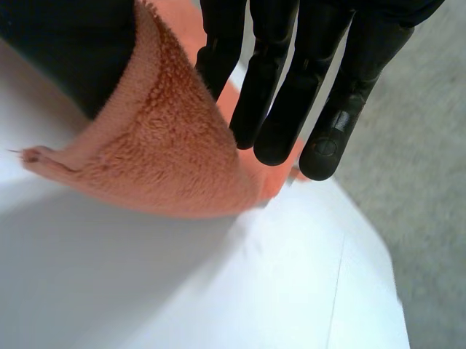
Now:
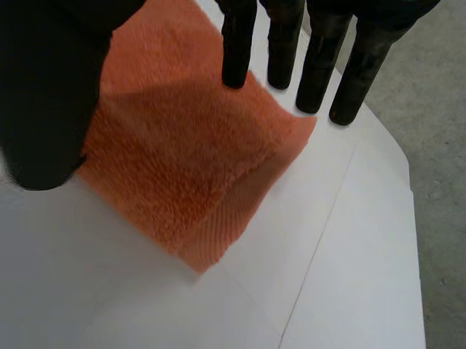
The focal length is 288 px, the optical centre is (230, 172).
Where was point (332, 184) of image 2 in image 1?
[321, 327]
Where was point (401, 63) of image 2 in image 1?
[380, 156]
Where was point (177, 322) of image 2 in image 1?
out of view
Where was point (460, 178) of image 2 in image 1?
[444, 275]
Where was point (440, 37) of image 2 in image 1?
[416, 137]
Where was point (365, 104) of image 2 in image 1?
[345, 192]
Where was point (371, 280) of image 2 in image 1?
out of view
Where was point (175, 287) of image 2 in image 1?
out of view
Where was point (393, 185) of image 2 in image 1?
[382, 299]
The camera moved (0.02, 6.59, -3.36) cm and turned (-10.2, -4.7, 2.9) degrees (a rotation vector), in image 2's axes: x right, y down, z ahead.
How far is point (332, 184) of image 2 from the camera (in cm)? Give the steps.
In image 1: (321, 327)
Lens distortion: small
With the camera's turn undone = (321, 327) rotated by (10.2, 4.7, -2.9) degrees = (346, 265)
Parallax in y = 265 - 184 = 81 px
Pixels from centre = 265 - 172 = 93 px
Depth = (focal length · move down - pixels from centre · move ahead) / parallax = (288 · 6.59 - 93 · (-3.36)) / 81 = (1897.92 - (-312.48)) / 81 = 2210.4 / 81 = 27.3 cm
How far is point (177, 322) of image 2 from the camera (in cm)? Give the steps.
In image 1: out of view, so can't triangulate
Depth ≈ 11.6 cm
